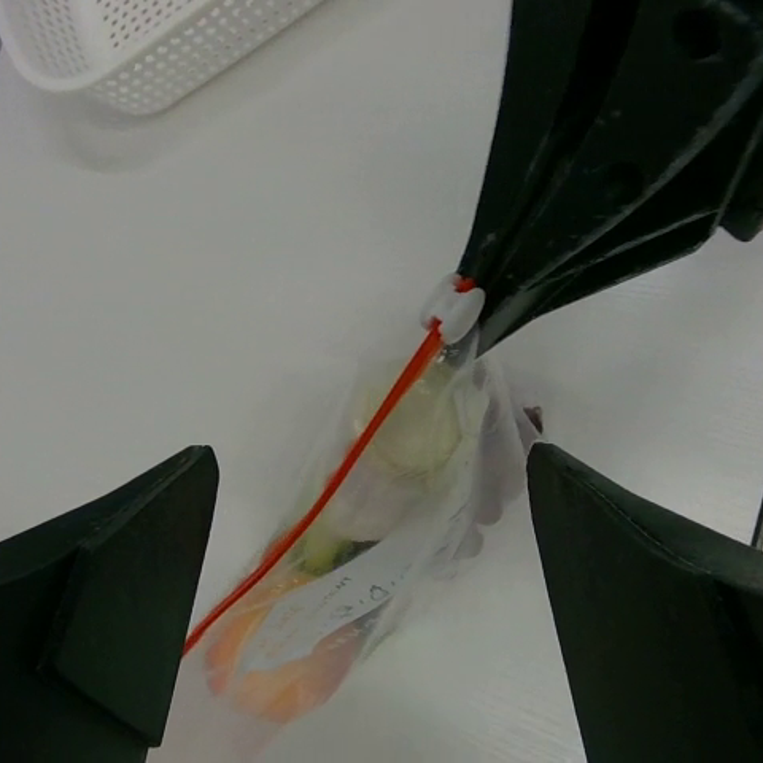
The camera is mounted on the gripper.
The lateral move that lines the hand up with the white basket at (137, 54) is 6.3 inches left.
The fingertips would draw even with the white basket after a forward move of 14.2 inches.
